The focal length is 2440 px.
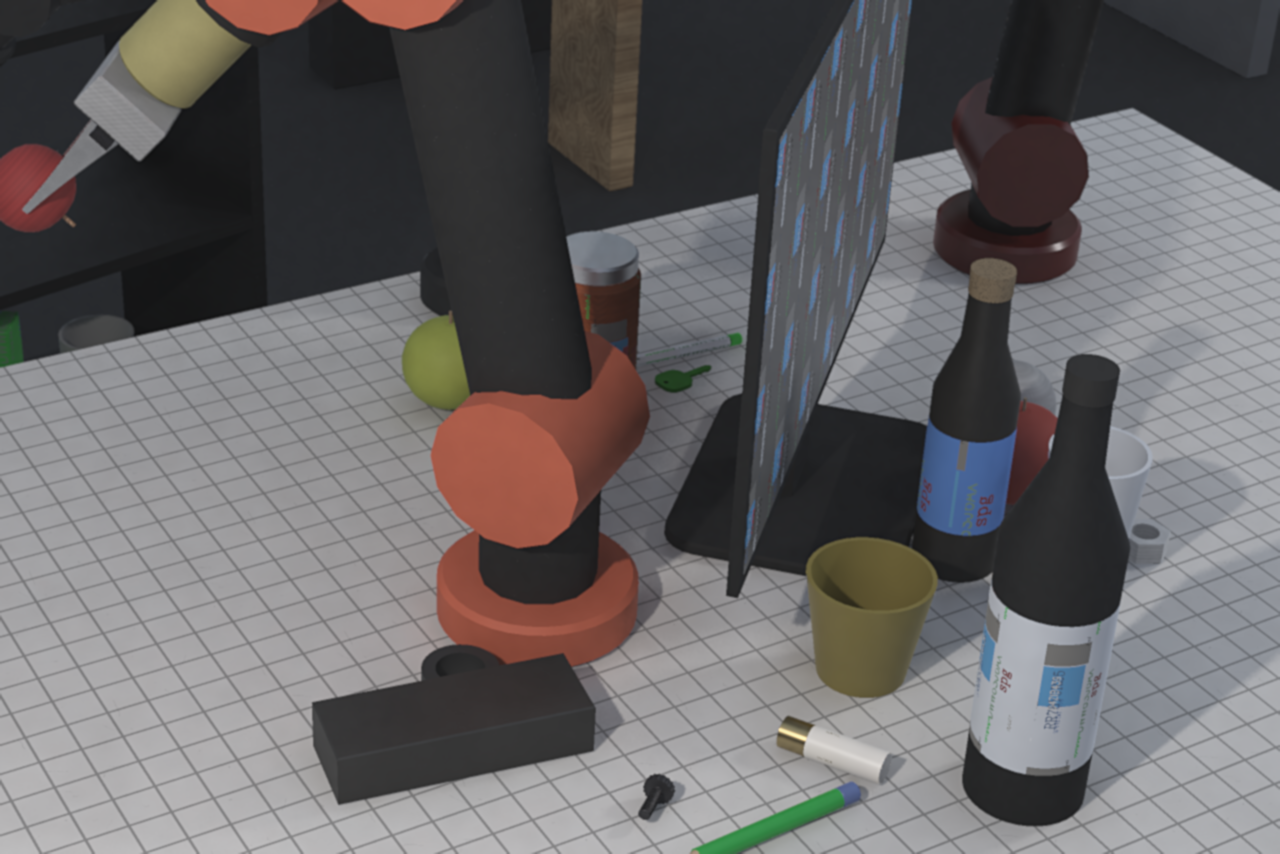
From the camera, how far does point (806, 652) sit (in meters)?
1.62

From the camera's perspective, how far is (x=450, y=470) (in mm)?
1541

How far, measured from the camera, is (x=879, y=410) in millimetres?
1890

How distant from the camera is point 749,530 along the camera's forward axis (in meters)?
1.52

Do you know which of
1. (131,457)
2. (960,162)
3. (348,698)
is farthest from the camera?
(960,162)

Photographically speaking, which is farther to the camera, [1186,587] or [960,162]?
[960,162]

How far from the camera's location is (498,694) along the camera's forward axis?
1507 millimetres

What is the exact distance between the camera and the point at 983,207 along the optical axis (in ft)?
6.83

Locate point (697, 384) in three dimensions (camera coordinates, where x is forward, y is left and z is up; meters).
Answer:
(1.911, -0.045, 0.033)

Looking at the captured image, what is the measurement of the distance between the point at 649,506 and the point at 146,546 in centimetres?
35.7

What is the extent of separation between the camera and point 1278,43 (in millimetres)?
4596

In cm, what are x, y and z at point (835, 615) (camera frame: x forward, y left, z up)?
(154.3, -12.4, -11.9)

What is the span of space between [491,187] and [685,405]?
1.524 feet

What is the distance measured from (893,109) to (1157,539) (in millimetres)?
388

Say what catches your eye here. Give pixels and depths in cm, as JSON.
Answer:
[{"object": "battery", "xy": [834, 749], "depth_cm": 150.7}, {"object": "monitor", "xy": [810, 322], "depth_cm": 162.3}]

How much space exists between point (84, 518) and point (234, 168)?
95.8cm

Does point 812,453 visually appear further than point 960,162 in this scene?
No

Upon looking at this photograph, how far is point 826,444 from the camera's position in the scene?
5.988 ft
